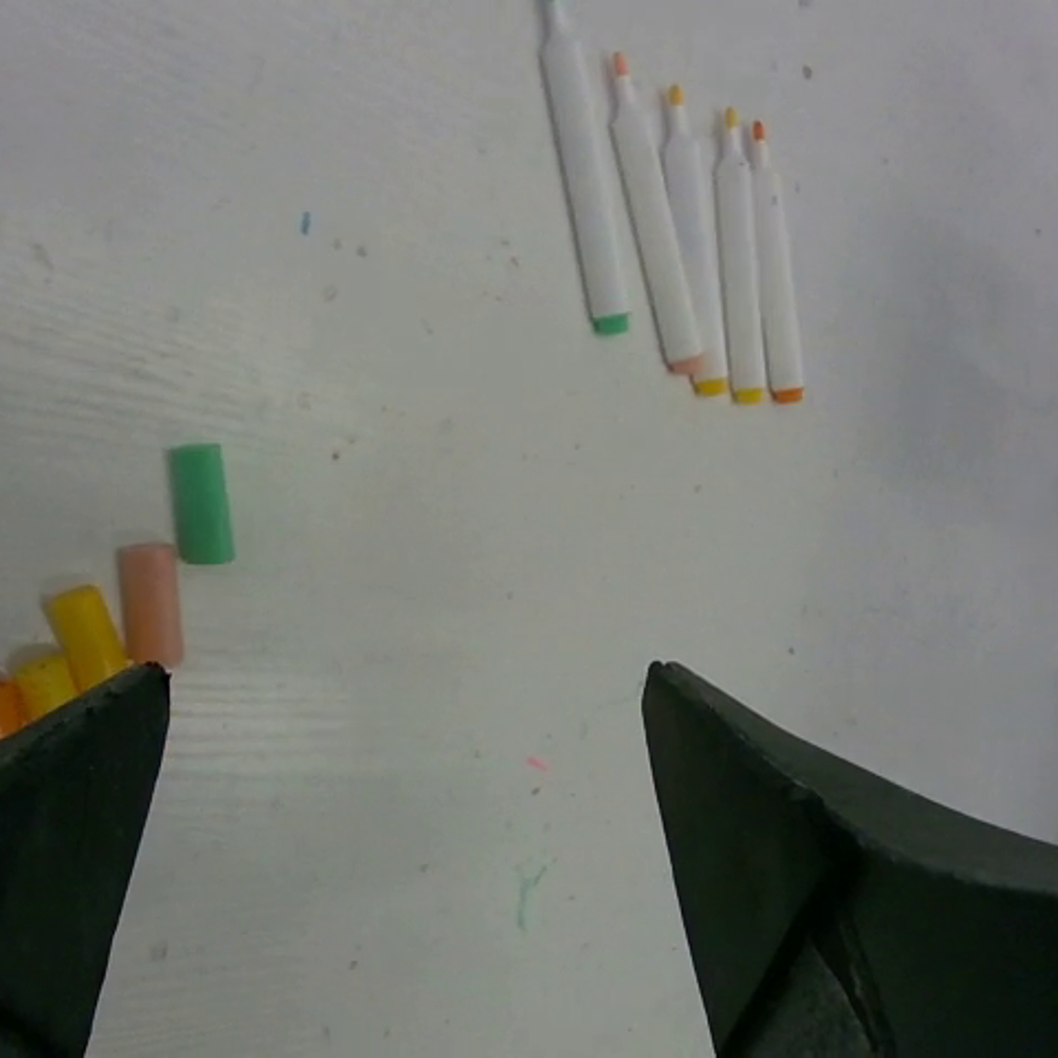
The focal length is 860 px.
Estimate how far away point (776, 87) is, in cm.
34.3
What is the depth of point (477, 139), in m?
0.261
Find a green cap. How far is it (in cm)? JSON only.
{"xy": [195, 463], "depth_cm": 21.4}
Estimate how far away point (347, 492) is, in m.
0.248
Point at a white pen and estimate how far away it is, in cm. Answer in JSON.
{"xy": [688, 188], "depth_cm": 30.8}
